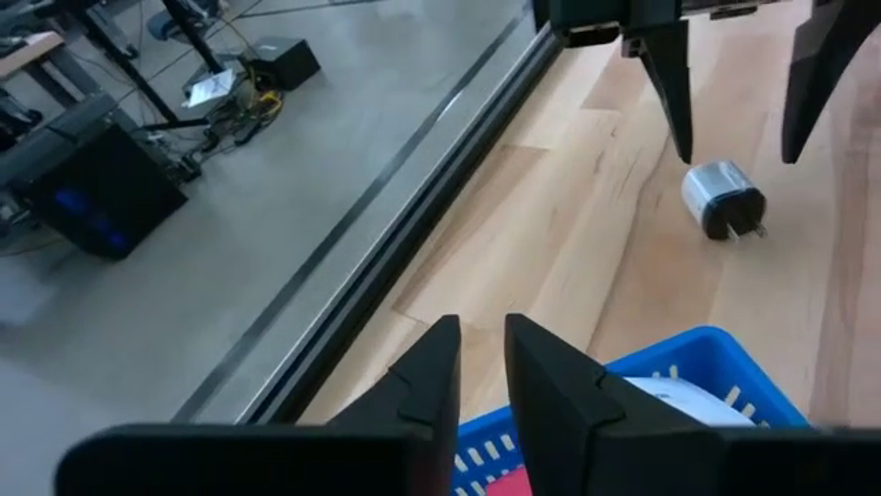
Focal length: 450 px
- Sideways adjustment for the blue tray near [688, 365]?
- right by 77 mm
- Based on the hand-eye camera, up or down to aim at the blue tray near [688, 365]?
- down
- Report the distance the blue tray near [688, 365] lies ahead of the fingertips along the gripper's heading.
- 39 mm
